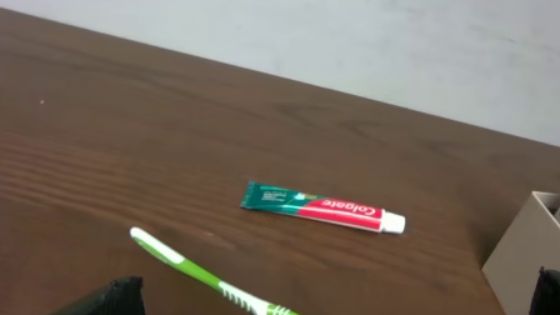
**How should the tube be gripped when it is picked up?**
Gently, without squeezing it hard.

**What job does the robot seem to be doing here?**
It seems to be picking up dental care items, perhaps to put them in the box.

**How much farther away does the toothpaste at (321, 205) sit than pixel (558, 279), in inches?**
11.2 inches

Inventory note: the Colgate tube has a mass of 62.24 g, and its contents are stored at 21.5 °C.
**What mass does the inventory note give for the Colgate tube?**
The note gives its mass as 62.24 g.

**camera to pixel (364, 134) distance pls
In inches, please.**
20.4 inches

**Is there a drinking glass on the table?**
No, there isn't.

